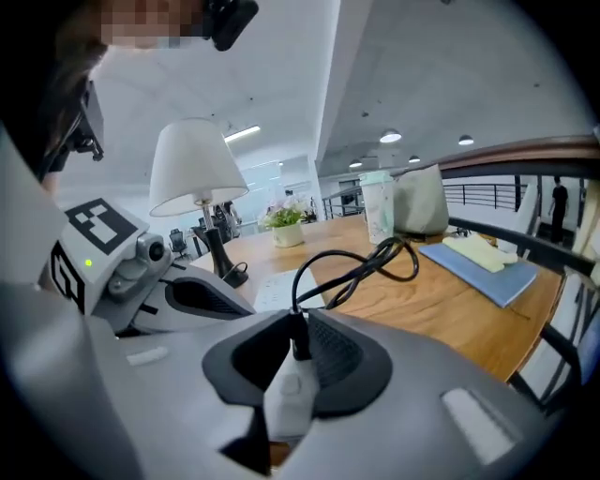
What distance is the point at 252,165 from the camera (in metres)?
3.98

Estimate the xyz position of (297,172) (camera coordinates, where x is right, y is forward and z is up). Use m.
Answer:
(-0.096, 4.091, 2.048)

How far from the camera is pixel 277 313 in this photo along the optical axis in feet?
0.32

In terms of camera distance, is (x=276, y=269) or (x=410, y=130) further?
(x=410, y=130)

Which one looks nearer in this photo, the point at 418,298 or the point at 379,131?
the point at 418,298

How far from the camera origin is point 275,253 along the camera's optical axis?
46.5 cm

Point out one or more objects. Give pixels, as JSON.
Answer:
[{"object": "white plug", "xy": [286, 398]}, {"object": "curved railing", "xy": [526, 149]}]

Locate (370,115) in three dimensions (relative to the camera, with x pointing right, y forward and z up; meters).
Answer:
(1.734, 2.644, 3.059)

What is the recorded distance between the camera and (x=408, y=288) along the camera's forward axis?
175 millimetres

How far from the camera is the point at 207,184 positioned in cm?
18.9

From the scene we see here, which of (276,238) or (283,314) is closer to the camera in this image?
(283,314)

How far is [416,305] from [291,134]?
423.4cm

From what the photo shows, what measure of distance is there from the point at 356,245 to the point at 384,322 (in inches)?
10.88

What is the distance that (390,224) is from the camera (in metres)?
0.32

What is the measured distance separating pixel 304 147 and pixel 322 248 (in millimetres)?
4106

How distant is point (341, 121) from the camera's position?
2858 millimetres

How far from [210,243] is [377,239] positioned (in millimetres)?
411

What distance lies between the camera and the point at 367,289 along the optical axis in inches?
7.92
